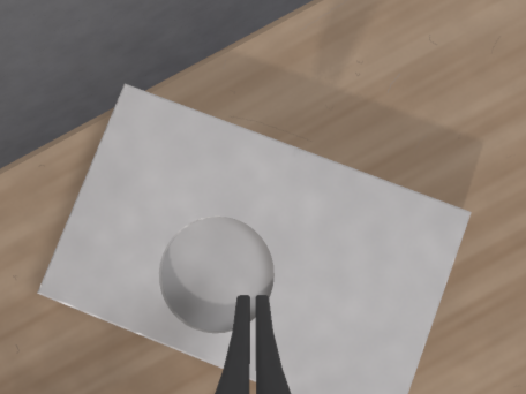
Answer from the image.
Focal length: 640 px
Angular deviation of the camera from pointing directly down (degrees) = 6
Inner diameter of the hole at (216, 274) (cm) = 2.7
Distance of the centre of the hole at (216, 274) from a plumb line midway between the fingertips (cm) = 1.1
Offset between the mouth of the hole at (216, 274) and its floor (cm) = 0.4
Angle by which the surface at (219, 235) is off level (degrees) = 0
